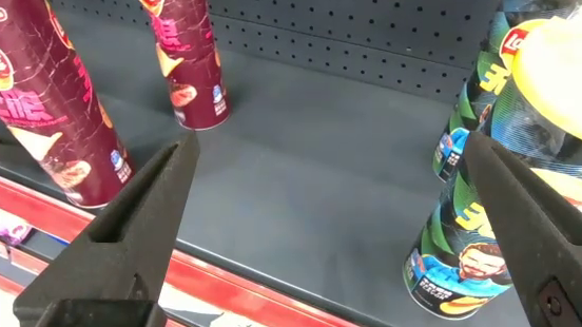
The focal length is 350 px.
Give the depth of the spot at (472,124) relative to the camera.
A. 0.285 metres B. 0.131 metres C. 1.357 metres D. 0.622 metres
A
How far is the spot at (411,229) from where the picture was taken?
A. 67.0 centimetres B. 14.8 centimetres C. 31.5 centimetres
C
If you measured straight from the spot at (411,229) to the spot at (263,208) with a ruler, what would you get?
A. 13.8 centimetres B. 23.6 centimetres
A
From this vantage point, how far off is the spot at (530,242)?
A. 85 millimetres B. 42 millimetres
A
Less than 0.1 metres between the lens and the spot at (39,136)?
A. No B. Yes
A
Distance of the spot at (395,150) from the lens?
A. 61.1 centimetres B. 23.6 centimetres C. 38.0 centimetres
C
